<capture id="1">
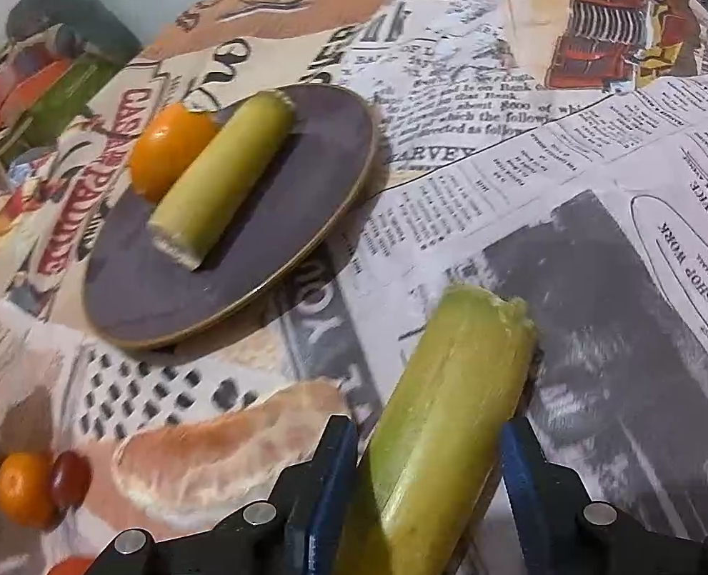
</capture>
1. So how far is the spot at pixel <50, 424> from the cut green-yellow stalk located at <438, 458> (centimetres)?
~22.8 centimetres
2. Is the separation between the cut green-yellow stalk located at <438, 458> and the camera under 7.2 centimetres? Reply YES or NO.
NO
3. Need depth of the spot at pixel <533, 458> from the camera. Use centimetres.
~8.8 centimetres
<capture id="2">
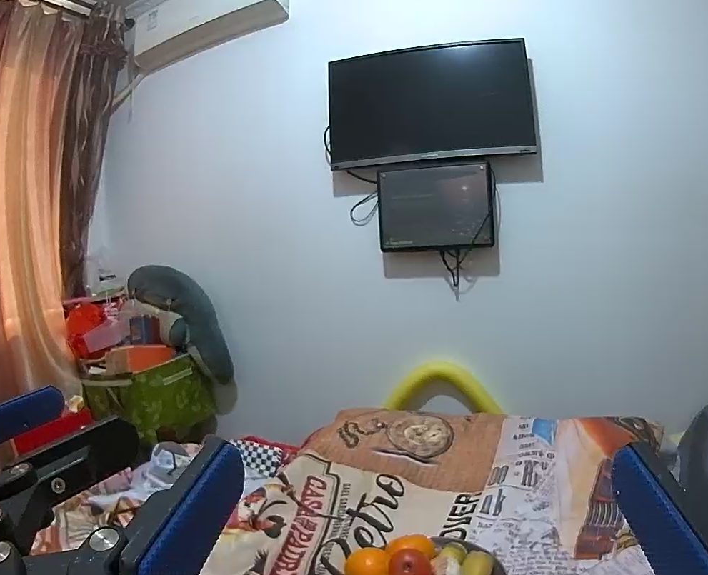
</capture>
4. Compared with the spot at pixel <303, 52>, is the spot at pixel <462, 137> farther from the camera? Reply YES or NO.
NO
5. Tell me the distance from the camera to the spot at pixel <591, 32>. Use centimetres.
~127.4 centimetres
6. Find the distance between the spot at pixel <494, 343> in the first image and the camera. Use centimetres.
~10.6 centimetres
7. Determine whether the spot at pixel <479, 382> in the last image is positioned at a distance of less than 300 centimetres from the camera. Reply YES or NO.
YES
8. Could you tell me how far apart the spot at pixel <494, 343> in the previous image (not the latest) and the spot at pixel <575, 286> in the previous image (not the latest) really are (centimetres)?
~6.3 centimetres
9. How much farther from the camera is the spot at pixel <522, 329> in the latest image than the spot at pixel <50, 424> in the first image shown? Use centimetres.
126.8 centimetres
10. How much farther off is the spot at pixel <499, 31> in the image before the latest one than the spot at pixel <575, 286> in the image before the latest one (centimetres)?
~11.9 centimetres
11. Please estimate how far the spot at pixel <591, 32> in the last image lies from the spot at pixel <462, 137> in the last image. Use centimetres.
~68.3 centimetres
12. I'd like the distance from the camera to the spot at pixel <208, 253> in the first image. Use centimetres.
~22.3 centimetres
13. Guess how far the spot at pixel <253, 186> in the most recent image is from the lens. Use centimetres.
~177.4 centimetres
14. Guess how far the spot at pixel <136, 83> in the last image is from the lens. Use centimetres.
~198.2 centimetres
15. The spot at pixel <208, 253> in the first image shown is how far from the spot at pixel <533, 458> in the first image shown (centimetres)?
~18.7 centimetres
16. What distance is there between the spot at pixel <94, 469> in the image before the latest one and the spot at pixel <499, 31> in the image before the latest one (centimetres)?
~36.2 centimetres
